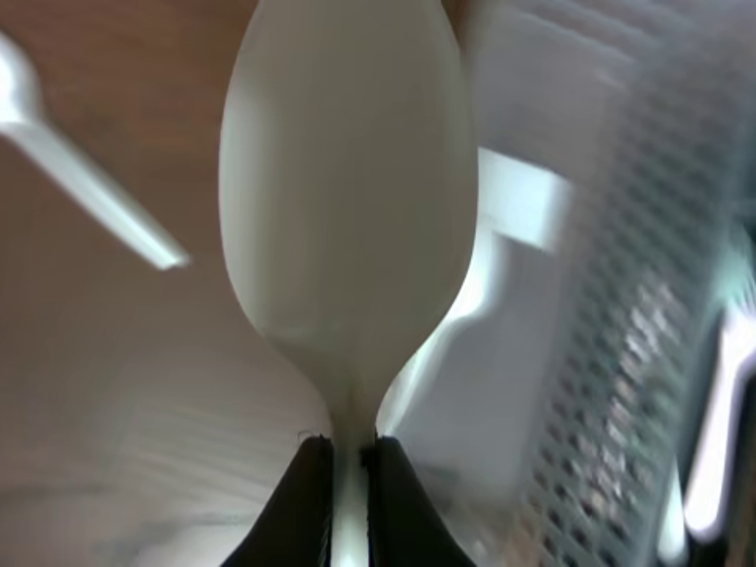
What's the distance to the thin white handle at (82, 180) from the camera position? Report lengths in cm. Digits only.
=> 26.3
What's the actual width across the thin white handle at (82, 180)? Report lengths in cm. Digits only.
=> 2.0
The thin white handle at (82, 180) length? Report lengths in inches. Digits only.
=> 4.2
